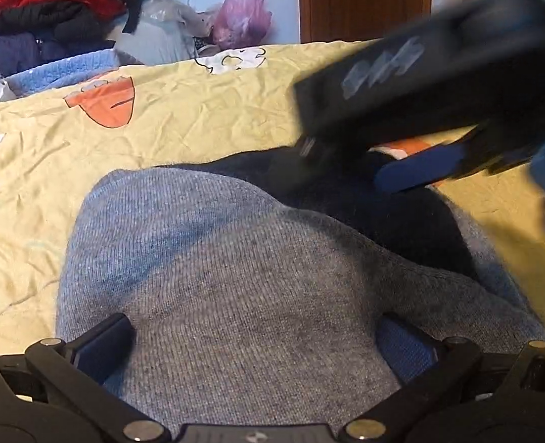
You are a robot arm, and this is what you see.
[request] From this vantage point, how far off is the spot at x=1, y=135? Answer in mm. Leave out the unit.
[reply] 344
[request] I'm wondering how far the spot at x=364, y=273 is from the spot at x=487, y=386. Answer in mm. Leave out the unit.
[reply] 72
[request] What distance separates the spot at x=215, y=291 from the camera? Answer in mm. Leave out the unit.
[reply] 136
